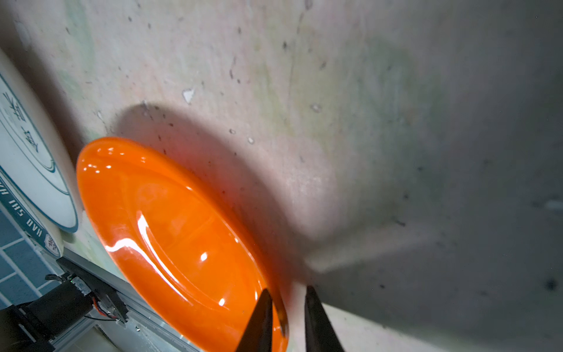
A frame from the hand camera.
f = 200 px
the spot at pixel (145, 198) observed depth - 11.6 cm
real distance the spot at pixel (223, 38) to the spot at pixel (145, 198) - 9.8 cm
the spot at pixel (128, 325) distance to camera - 34.6 cm
